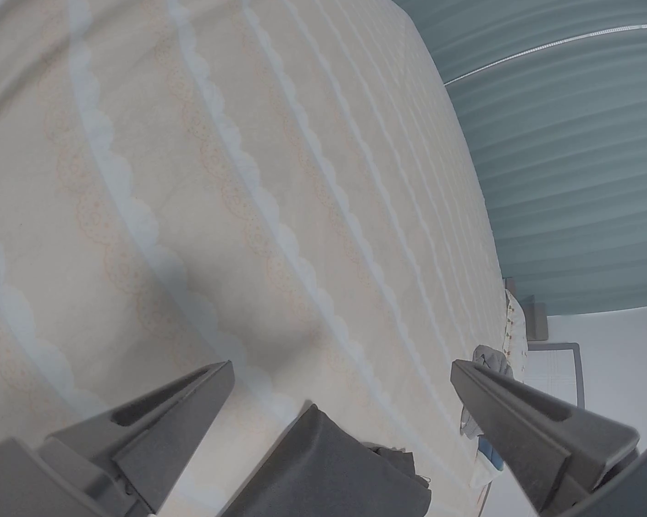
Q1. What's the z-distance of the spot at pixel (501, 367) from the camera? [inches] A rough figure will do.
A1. 19in

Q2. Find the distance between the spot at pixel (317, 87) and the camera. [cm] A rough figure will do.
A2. 21cm

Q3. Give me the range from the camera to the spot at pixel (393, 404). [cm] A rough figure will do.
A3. 24cm

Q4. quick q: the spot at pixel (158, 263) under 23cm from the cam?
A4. yes

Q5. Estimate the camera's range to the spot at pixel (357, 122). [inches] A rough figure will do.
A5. 10in

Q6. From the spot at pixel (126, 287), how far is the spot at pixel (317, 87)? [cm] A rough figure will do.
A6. 24cm

